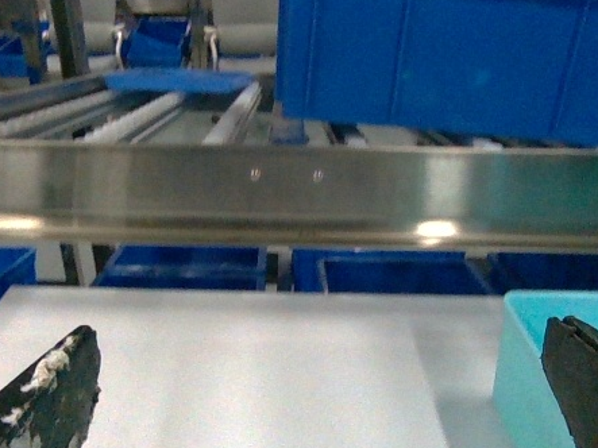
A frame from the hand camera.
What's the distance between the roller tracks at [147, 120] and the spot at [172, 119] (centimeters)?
I get 15.4cm.
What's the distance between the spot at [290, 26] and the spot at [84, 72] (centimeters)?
I get 83.1cm.
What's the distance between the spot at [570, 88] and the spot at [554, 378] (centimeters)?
I get 62.7cm.
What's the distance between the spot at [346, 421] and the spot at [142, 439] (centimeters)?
I get 16.5cm.
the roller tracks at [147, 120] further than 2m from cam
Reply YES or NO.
NO
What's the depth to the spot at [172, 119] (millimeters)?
Its depth is about 1029mm.
